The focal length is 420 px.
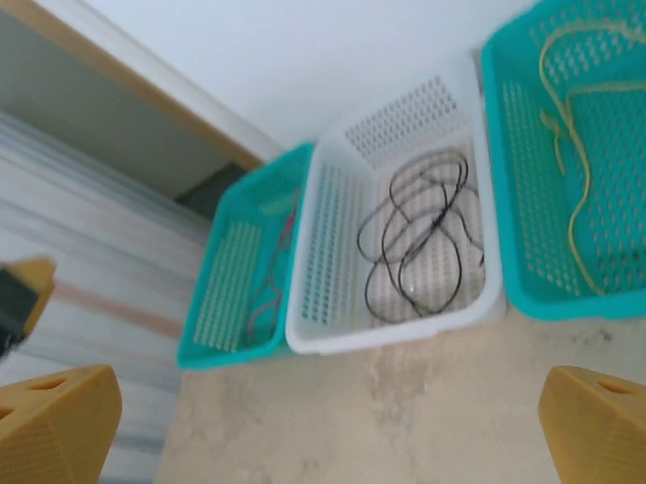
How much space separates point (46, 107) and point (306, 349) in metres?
2.922

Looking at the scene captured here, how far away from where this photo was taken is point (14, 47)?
2243 millimetres

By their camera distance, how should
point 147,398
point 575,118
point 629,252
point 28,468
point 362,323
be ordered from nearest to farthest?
point 28,468 → point 629,252 → point 575,118 → point 362,323 → point 147,398

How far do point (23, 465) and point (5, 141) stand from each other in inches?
36.28

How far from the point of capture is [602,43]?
1.464 feet

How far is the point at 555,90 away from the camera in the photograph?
1.589 feet

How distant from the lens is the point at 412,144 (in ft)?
2.025

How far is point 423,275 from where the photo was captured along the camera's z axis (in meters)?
0.520

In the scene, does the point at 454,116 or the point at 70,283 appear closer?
the point at 454,116

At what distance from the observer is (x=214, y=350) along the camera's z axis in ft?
2.317

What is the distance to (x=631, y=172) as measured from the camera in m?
0.400

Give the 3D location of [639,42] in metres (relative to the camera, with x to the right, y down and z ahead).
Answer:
(0.334, -0.211, 0.434)

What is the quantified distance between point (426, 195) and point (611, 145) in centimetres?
21.9

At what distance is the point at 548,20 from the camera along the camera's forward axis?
443 mm

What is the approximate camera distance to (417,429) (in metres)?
0.447

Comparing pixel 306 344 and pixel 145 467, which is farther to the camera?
pixel 145 467

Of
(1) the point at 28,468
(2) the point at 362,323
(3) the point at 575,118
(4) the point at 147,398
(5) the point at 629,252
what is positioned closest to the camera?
(1) the point at 28,468

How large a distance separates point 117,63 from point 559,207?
0.715 m

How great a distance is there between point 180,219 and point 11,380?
0.440m

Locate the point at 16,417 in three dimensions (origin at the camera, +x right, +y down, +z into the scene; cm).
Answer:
(-5.1, 2.9, 7.0)

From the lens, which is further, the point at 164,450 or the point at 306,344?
the point at 164,450

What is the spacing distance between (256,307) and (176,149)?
260.4 centimetres

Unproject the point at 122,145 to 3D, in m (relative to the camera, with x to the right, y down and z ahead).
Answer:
(-1.402, -0.674, 2.913)
